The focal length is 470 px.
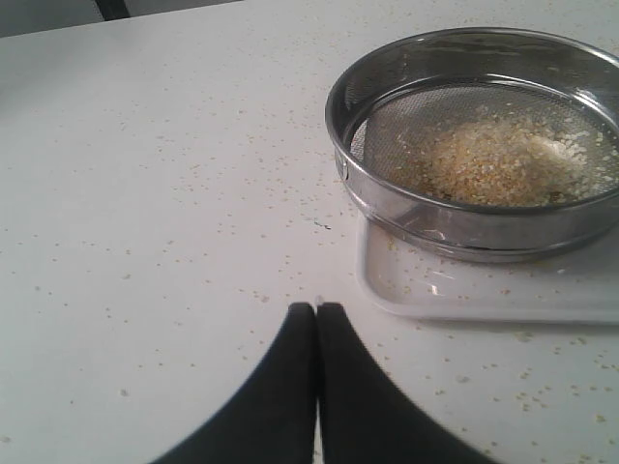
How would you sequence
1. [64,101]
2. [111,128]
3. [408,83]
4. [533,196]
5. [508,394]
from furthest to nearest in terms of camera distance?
[64,101], [111,128], [408,83], [533,196], [508,394]

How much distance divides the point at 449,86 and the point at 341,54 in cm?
14.8

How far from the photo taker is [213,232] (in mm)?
340

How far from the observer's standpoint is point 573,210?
0.240m

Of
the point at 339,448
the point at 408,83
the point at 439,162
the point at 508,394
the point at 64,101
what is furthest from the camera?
the point at 64,101

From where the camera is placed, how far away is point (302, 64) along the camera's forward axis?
1.643 feet

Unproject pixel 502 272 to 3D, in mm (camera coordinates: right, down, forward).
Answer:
(112, 36, 277)

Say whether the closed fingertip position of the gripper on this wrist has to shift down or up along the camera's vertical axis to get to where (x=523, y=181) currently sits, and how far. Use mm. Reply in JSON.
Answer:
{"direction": "up", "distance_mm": 50}

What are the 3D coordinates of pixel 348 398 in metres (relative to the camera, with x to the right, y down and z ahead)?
(0.006, 0.030, 0.075)

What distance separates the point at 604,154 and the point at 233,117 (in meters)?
0.299

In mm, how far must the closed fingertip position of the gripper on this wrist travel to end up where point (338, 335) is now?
24

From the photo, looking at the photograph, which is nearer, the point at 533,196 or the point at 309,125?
the point at 533,196

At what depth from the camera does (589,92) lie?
13.47 inches

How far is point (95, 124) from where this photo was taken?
479mm

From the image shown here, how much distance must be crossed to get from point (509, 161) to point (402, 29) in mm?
275

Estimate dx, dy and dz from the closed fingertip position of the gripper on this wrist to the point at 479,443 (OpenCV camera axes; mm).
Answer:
(75, 73, 97)

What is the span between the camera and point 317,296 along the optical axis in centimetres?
28.5

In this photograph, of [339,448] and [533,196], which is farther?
[533,196]

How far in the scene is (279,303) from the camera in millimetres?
286

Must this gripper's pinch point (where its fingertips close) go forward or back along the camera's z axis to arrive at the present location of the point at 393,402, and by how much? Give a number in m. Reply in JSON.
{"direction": "back", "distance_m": 0.045}

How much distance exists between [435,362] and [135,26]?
1.958ft

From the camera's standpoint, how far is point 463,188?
30.0 centimetres

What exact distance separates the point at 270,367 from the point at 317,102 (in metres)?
0.380

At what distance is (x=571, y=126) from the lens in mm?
339

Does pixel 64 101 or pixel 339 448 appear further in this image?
pixel 64 101

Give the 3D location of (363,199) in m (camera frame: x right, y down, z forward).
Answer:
(0.034, -0.007, 0.297)

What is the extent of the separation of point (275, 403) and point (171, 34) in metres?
0.616
